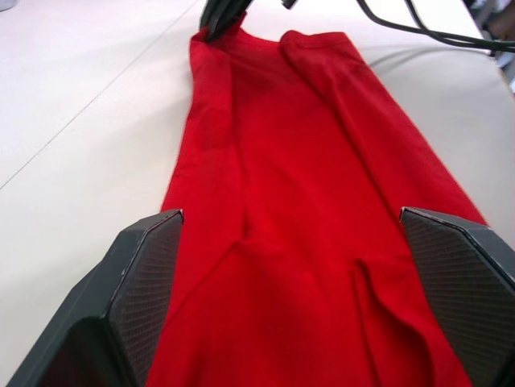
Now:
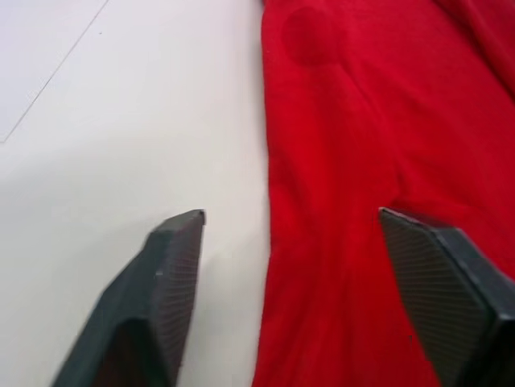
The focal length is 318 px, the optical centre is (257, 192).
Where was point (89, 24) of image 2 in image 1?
[70, 126]
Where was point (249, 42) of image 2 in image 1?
[176, 140]
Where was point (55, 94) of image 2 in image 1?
[33, 174]
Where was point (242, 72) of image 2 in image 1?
[165, 161]
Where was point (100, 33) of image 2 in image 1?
[76, 133]
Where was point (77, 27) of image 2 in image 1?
[62, 129]
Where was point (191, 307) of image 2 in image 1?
on the gripper
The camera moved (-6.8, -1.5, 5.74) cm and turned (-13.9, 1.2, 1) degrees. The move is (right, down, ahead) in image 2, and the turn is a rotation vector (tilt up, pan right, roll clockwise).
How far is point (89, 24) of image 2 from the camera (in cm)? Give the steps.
In image 1: (70, 126)
Lens distortion: small
Corrected for the turn = (70, 126) rotated by (13.9, -1.2, -1) degrees = (42, 42)
Disparity in x = 42 - 89 = -47 px
Pixels from centre = 42 - 257 = -215 px
Depth = (focal length * move right - pixels from centre * move ahead) / disparity = (318 * (-6.8) - (-215) * 5.74) / (-47) = (-2162.4 - (-1234.1)) / (-47) = -928.3 / (-47) = 19.8 cm
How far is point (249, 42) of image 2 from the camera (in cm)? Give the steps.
In image 1: (176, 140)
Lens distortion: small
Corrected for the turn = (176, 140) rotated by (13.9, -1.2, -1) degrees = (161, 57)
Disparity in x = 161 - 249 = -88 px
Pixels from centre = 161 - 257 = -96 px
Depth = (focal length * move right - pixels from centre * move ahead) / disparity = (318 * (-6.8) - (-96) * 5.74) / (-88) = (-2162.4 - (-551.04)) / (-88) = -1611.36 / (-88) = 18.3 cm
